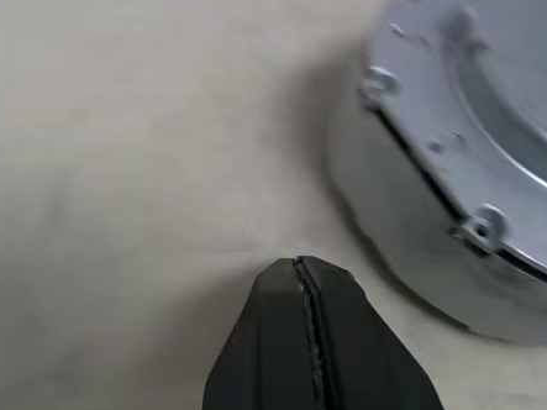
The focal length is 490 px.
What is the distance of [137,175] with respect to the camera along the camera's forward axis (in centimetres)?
11.5

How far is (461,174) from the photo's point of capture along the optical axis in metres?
0.092

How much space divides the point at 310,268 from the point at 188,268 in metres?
0.033

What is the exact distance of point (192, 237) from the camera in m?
0.109

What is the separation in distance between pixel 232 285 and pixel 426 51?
0.215 ft

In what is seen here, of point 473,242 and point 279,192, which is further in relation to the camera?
point 279,192

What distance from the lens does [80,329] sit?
0.299 ft

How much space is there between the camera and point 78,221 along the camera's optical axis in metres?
0.105

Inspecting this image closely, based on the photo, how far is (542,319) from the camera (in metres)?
0.095

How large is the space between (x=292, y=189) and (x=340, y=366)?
0.213ft

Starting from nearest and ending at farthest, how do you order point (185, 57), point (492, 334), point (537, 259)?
point (537, 259) → point (492, 334) → point (185, 57)

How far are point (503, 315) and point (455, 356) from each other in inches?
0.66

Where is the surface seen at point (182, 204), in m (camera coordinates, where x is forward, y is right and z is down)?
(0.113, -0.021, 0.000)

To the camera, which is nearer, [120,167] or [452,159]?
[452,159]

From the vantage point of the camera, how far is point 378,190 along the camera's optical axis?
0.336 feet

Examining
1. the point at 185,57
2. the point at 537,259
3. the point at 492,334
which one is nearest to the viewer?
the point at 537,259

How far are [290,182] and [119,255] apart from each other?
4.5 centimetres

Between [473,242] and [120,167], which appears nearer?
[473,242]

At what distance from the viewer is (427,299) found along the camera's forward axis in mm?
105

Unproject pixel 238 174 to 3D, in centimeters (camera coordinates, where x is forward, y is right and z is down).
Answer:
(12.1, -0.9, -0.7)

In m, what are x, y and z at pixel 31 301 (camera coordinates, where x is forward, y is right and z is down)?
(0.093, -0.048, 0.019)

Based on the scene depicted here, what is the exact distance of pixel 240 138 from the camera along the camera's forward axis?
0.418 ft
